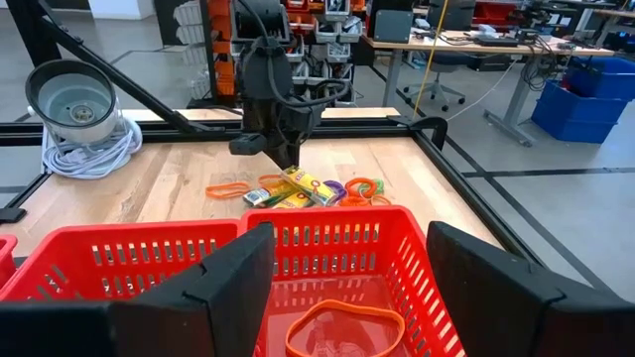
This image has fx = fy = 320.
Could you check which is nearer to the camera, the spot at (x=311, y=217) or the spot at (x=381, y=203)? the spot at (x=311, y=217)
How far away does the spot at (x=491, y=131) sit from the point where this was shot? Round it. 3.0 m
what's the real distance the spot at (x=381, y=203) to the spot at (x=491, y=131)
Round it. 3.0 m
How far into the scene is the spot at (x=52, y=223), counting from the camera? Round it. 0.5 m
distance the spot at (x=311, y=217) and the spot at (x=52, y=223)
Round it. 0.5 m
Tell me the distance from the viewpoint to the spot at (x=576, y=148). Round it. 2.8 m
